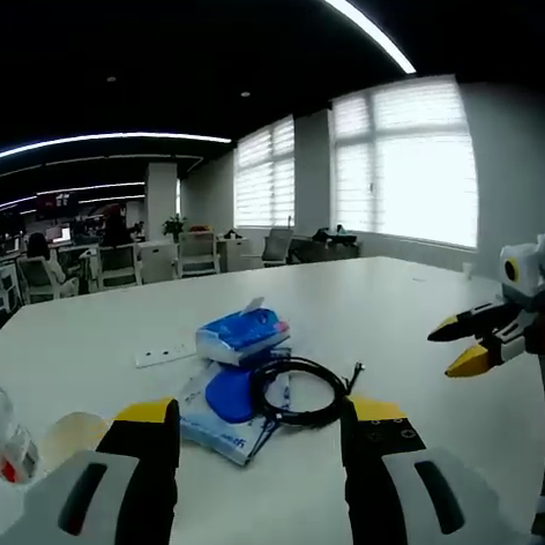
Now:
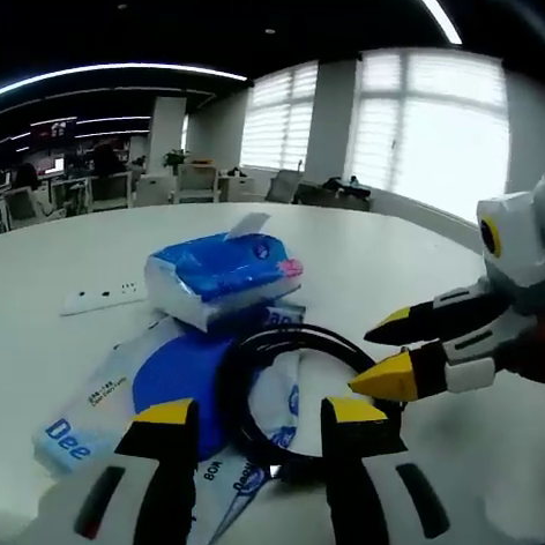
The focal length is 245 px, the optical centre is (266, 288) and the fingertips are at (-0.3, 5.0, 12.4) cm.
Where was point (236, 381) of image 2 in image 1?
[257, 387]
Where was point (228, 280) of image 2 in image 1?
[247, 338]
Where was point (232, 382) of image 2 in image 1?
[255, 387]
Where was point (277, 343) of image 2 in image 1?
[277, 368]
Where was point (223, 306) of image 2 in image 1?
[246, 352]
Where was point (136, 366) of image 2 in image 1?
[204, 386]
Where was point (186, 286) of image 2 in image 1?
[226, 344]
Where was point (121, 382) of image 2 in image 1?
[198, 393]
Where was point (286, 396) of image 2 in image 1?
[283, 392]
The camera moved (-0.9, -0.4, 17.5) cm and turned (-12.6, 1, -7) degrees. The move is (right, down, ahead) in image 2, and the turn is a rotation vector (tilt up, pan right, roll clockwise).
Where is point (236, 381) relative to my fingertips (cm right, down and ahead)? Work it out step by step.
Same point in image 1: (257, 387)
Lens distortion: too large to triangulate
Estimated depth ≈ 15.1 cm
Right of the camera ≈ -2.0 cm
Down from the camera ≈ 6.1 cm
From the fingertips = (right, down, depth) − fingertips = (-2.0, 6.1, 15.1) − (-0.3, 5.0, 12.4) = (-1.7, 1.1, 2.7) cm
Between the fingers? no
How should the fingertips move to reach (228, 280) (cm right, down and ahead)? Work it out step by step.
Same point in image 1: (247, 338)
Lens distortion: small
Without the rotation = (247, 338) rotated by (12.6, -1, 7) degrees = (240, 281)
Parallax in x = 240 − 228 = 12 px
Pixels from centre = 240 − 266 = -26 px
Depth = (focal length × move right − pixels from centre × move ahead) / parallax = (245 × (-0.9) − (-26) × 17.5) / 12 = (-220.5 − (-455)) / 12 = 234.5 / 12 = 19.5 cm
Right of the camera = (x − centre x) × depth / focal length = (228 − 266) × 19.5 / 245 = -3.0 cm
Down from the camera = (y − centre y) × depth / focal length = (280 − 288) × 19.5 / 245 = -0.6 cm
From the fingertips = (right, down, depth) − fingertips = (-3.0, -0.6, 19.5) − (-0.3, 5.0, 12.4) = (-2.7, -5.6, 7.1) cm
Between the fingers? no
